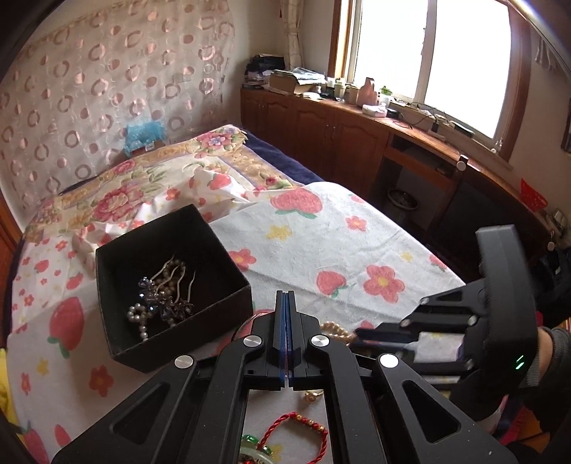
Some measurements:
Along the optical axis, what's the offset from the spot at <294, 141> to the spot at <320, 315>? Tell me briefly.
-136.7cm, approximately.

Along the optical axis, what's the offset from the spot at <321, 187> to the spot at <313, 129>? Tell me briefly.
101.1cm, approximately.

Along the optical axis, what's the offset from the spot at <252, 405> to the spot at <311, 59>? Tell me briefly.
129.2cm, approximately.

